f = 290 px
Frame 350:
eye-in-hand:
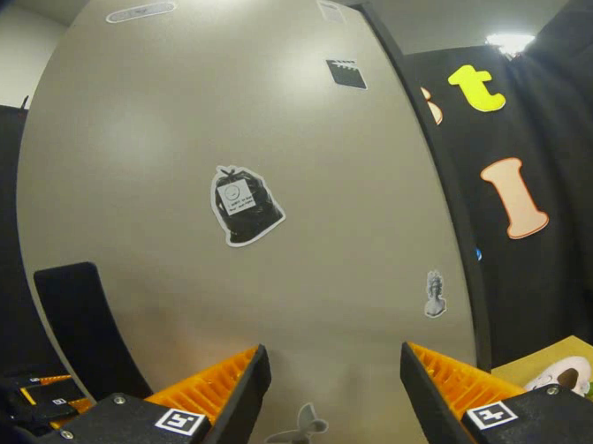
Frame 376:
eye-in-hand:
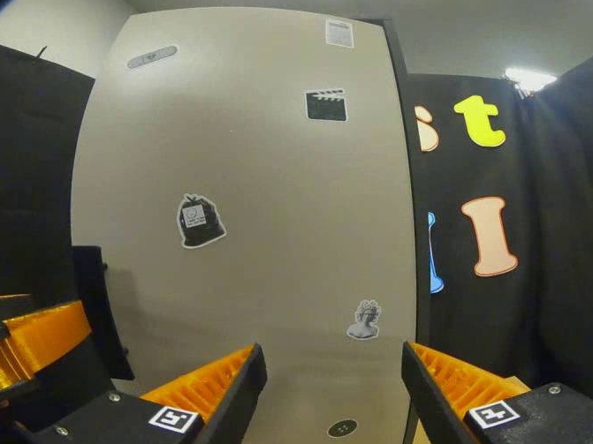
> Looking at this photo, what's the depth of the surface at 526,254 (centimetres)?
It's about 70.4 cm away.
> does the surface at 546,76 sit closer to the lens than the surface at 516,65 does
Yes
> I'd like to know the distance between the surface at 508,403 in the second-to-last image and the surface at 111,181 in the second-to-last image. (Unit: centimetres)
My estimate is 20.0 cm.
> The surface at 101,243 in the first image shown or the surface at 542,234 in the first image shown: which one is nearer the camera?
the surface at 101,243 in the first image shown
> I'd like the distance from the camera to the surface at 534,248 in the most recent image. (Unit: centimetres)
I'd say 69.8 cm.
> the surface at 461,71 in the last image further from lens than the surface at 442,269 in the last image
Yes
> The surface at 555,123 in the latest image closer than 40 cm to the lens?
No
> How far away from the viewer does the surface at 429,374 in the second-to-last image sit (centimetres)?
Estimated at 9.8 cm.
